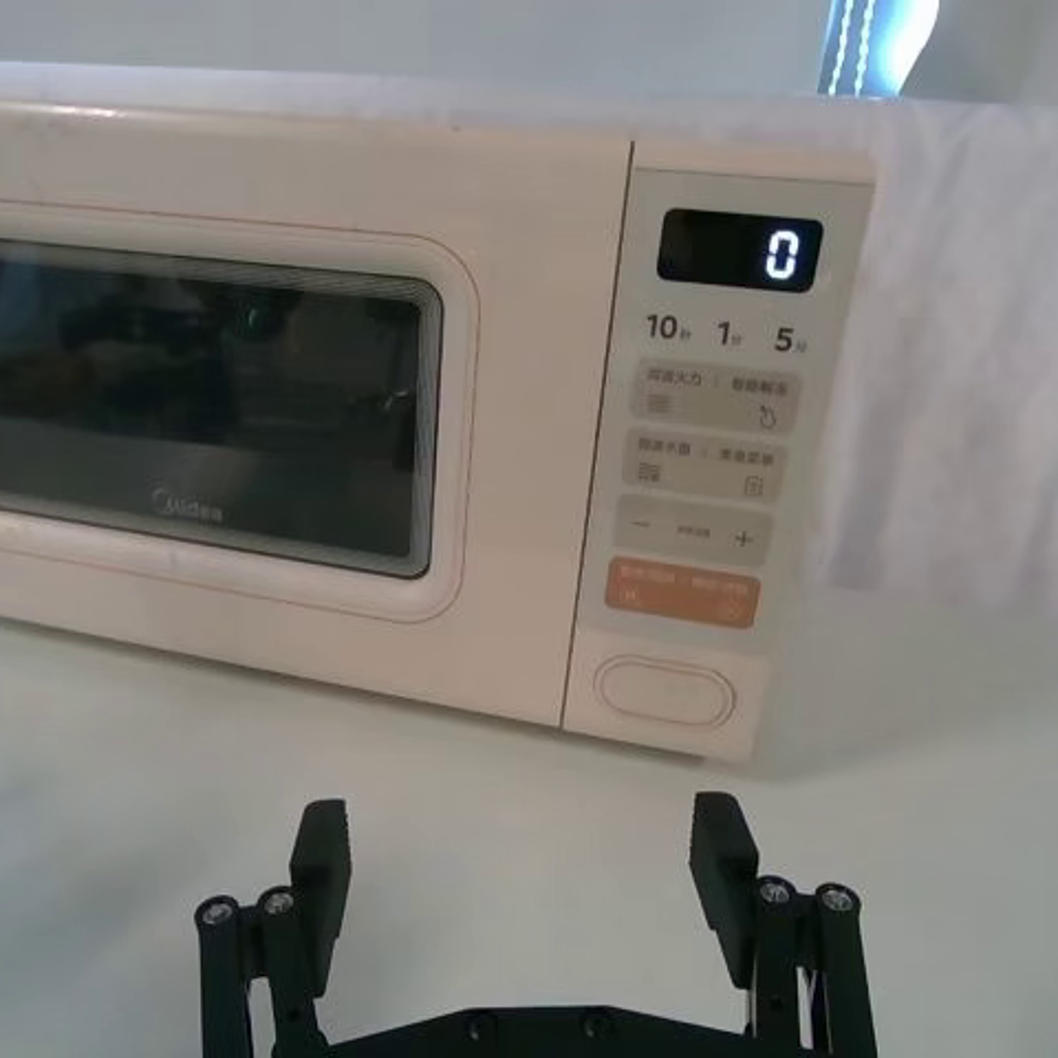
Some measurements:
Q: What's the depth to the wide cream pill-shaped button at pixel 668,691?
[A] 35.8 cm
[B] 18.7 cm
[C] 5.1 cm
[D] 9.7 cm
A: A
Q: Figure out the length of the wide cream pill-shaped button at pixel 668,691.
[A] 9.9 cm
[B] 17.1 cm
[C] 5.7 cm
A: C
